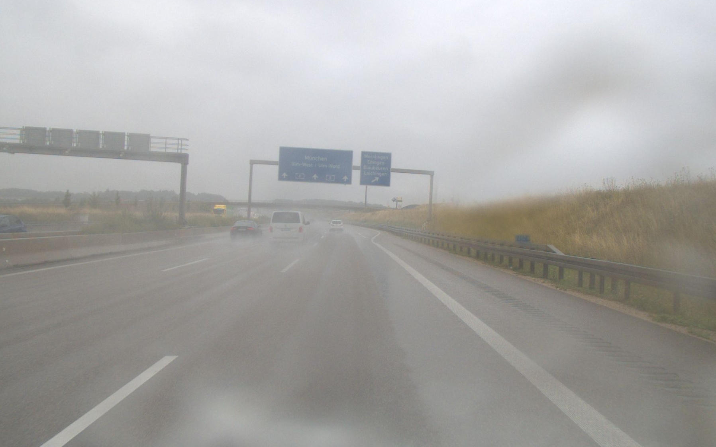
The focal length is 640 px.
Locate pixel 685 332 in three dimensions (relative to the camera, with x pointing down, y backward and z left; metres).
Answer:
(1.48, -9.05, -4.64)

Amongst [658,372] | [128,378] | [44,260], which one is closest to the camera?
[128,378]

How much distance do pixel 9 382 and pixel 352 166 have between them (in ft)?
244

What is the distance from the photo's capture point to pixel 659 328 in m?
9.40

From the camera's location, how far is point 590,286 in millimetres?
16083

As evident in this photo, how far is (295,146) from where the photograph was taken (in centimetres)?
7956

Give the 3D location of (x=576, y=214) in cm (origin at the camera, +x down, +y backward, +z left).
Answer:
(-41, -3074, -1052)

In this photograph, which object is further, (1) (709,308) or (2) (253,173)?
(2) (253,173)

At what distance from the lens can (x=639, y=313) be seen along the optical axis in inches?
438

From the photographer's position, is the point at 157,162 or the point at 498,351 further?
the point at 157,162

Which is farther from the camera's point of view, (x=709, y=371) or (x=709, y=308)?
(x=709, y=308)

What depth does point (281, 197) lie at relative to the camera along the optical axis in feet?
262

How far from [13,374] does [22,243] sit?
16.0 metres

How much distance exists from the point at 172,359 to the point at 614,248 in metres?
18.1

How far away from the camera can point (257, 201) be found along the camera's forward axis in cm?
7938

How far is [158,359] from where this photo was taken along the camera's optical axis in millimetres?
7014

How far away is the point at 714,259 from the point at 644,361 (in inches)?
390

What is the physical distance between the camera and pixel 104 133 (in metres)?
44.9

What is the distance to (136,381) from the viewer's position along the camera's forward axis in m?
5.97

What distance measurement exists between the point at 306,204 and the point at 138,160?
120 ft

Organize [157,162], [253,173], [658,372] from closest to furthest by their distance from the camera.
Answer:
[658,372], [157,162], [253,173]

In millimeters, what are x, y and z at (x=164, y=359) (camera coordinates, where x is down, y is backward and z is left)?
(1392, -6980, 2084)

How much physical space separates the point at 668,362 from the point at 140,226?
30.7 meters
